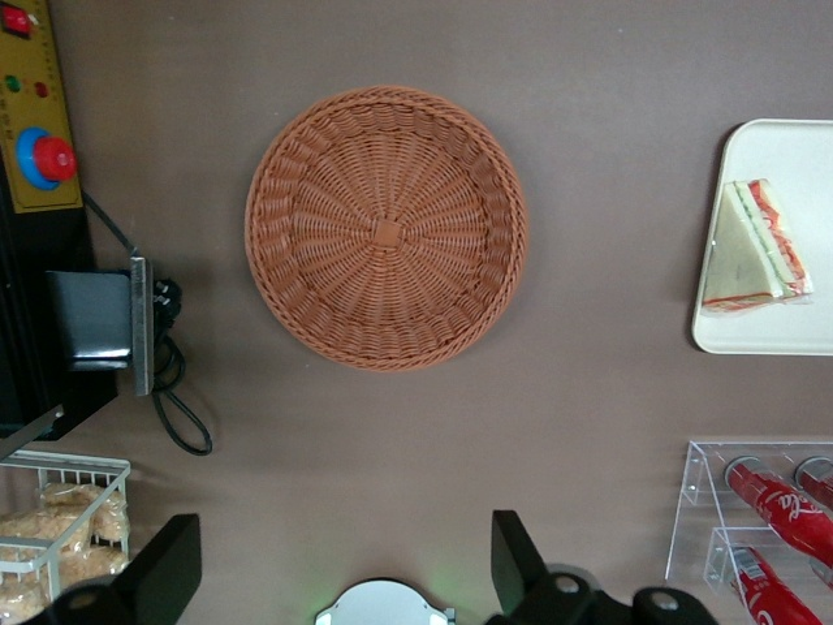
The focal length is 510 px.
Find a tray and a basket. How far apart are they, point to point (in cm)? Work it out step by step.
Tray: pixel (788, 152), depth ~ 55.0 cm
Basket: pixel (385, 211), depth ~ 55.3 cm
Difference across the image ~ 44.5 cm
Depth difference = 55.3 - 55.0 = 0.3 cm
Total distance = sqrt(difference across the image**2 + depth difference**2) = sqrt(44.5**2 + 0.3**2) = 44.5 cm
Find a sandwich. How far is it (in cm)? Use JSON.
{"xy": [756, 267], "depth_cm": 50.5}
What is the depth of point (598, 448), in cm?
65.3
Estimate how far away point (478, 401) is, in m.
0.63
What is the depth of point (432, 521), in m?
0.68
